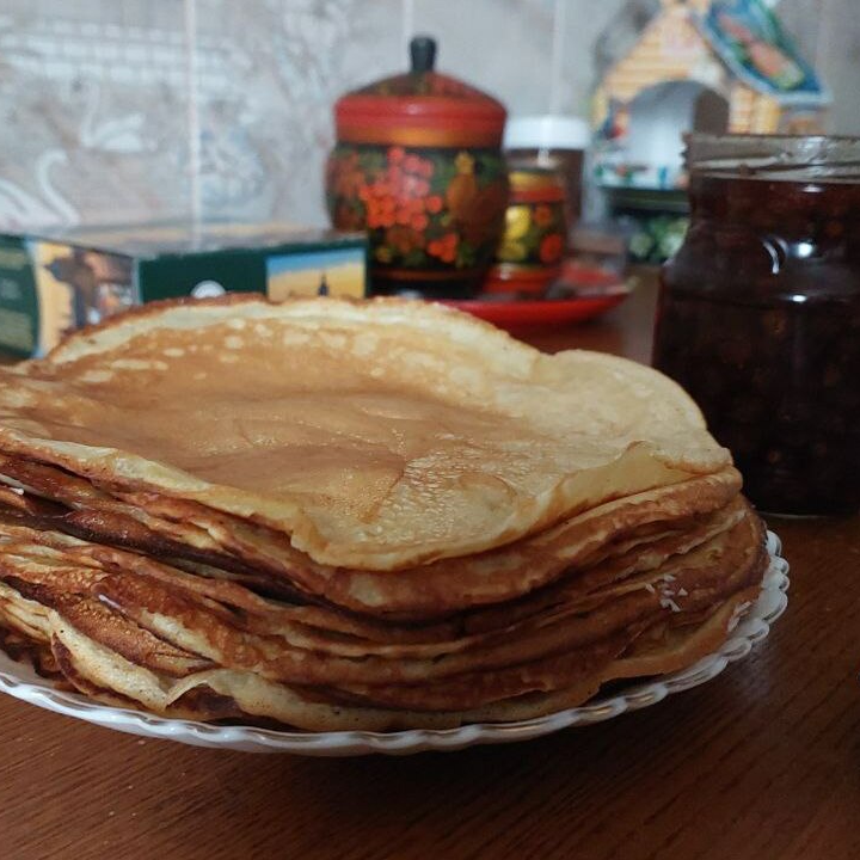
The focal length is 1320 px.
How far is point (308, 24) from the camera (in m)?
0.790
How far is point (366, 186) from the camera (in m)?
0.699
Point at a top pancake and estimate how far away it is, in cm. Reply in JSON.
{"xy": [338, 419], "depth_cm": 34.3}
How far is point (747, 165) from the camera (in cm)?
40.8
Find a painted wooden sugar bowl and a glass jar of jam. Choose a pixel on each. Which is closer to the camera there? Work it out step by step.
Painted wooden sugar bowl: pixel (419, 178), depth ≈ 69.1 cm
Glass jar of jam: pixel (803, 309), depth ≈ 40.5 cm
Depths: 40.5 < 69.1
Closer to the camera: glass jar of jam
